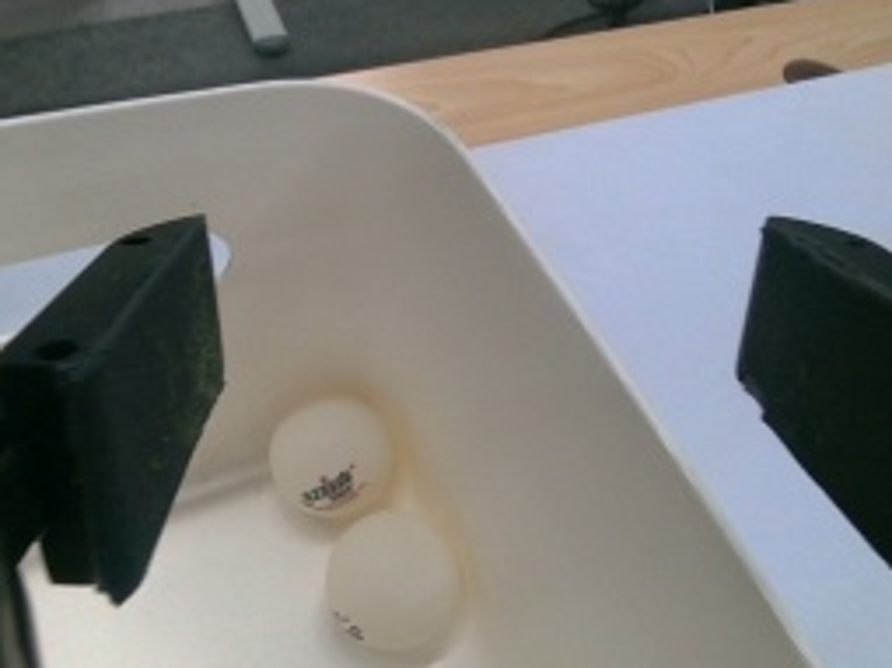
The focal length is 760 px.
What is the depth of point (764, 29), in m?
0.528
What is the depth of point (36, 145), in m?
0.152
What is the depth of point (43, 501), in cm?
7.7
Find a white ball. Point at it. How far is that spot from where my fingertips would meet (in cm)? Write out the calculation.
Where the fingertips would meet: pixel (465, 298), depth ≈ 10.8 cm
White ball: pixel (390, 571), depth ≈ 24.0 cm
Ahead = object depth − fingertip depth = 24.0 − 10.8 = 13.2 cm
Right of the fingertips ≈ -1.8 cm
Down from the fingertips ≈ 8.1 cm
Total distance = √(ahead² + right² + down²) = √(13.2² + (-1.8)² + 8.1²) = 15.6 cm
